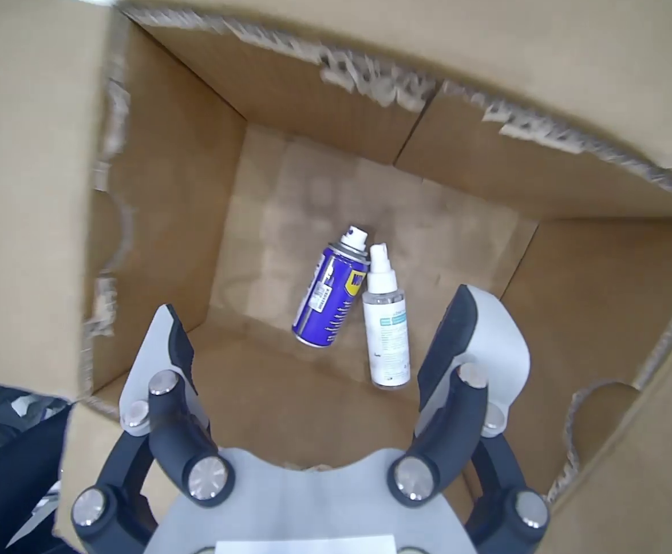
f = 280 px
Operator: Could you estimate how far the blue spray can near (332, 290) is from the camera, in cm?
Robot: About 24.9 cm.
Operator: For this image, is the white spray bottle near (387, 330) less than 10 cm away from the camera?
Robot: No
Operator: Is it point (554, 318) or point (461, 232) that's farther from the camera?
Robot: Point (461, 232), I'd say.
